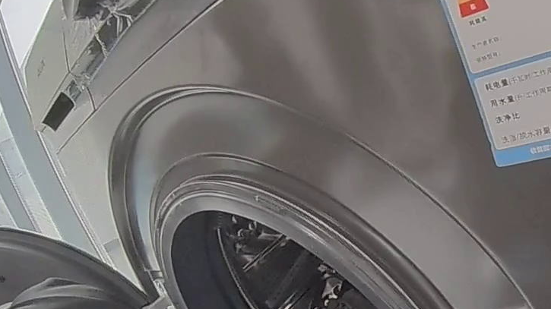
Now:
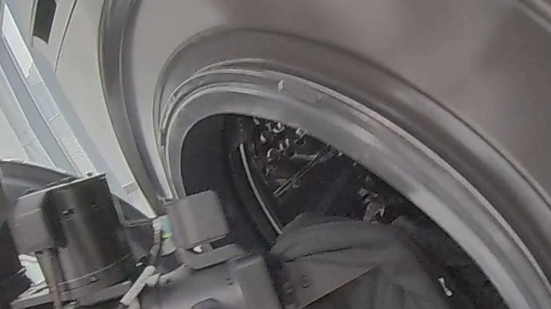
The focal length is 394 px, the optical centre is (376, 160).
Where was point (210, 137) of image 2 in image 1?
[196, 225]
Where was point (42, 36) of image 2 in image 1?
[52, 124]
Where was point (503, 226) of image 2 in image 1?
[401, 293]
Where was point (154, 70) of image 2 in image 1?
[156, 174]
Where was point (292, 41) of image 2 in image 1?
[262, 169]
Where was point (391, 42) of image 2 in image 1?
[322, 178]
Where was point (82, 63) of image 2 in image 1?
[89, 155]
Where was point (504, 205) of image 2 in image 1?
[400, 279]
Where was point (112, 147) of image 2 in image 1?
[106, 225]
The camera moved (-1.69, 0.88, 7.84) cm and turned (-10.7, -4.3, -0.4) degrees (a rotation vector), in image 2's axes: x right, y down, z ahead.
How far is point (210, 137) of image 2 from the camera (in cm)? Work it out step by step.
In image 1: (196, 225)
Lens distortion: too large to triangulate
Estimated depth ≈ 27.4 cm
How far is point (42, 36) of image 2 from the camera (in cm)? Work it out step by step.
In image 1: (52, 124)
Lens distortion: too large to triangulate
Estimated depth ≈ 30.0 cm
